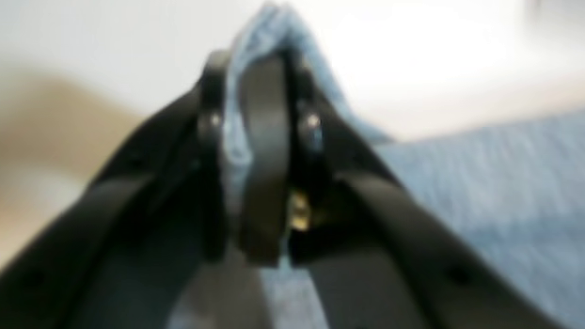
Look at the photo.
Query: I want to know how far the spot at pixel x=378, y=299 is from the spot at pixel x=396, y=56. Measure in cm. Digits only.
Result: 18.6
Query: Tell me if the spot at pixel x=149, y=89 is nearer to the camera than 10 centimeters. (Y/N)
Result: N.
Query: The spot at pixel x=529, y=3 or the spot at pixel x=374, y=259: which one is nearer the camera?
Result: spot at pixel x=374, y=259
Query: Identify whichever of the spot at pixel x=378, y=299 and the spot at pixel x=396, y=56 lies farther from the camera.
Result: spot at pixel x=396, y=56
